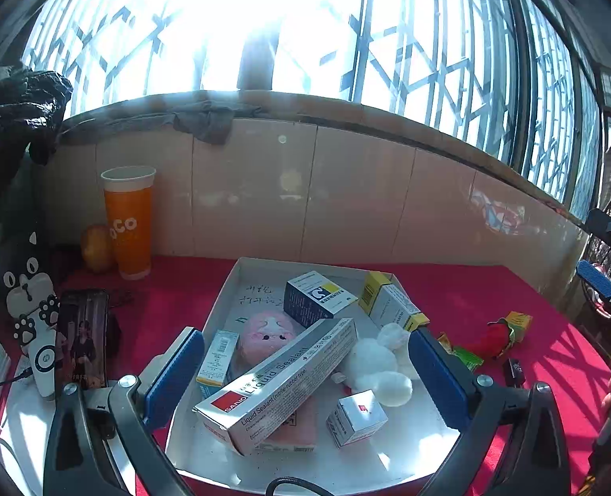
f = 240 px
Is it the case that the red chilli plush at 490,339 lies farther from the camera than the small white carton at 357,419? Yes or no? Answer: yes
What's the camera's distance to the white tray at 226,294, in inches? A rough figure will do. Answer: roughly 12 inches
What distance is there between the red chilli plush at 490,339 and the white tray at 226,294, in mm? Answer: roughly 376 millimeters
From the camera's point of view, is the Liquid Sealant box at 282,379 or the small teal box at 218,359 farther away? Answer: the small teal box
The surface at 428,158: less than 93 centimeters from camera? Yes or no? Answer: yes
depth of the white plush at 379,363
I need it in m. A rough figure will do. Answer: roughly 0.21 meters
